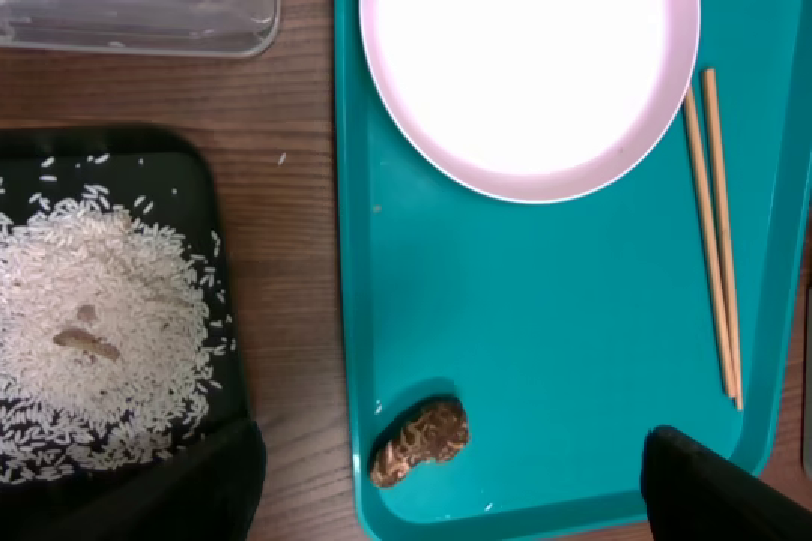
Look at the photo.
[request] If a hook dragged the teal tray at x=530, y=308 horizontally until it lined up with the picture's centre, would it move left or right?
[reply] left
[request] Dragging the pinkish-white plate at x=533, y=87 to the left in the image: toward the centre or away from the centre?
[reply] toward the centre
